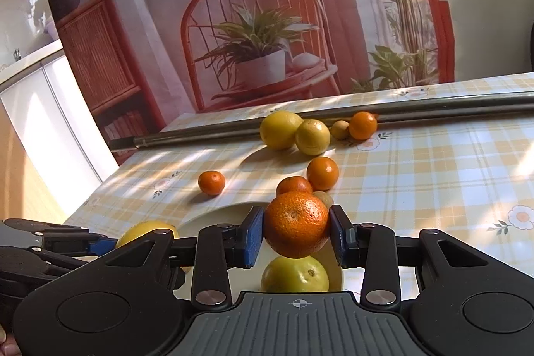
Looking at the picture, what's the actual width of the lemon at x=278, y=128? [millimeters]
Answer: 49 mm or so.
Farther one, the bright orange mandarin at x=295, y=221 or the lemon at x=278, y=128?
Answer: That's the lemon.
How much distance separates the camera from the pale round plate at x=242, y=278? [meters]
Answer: It's 0.225 m away.
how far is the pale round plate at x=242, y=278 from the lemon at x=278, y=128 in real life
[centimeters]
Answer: approx 20.9 cm
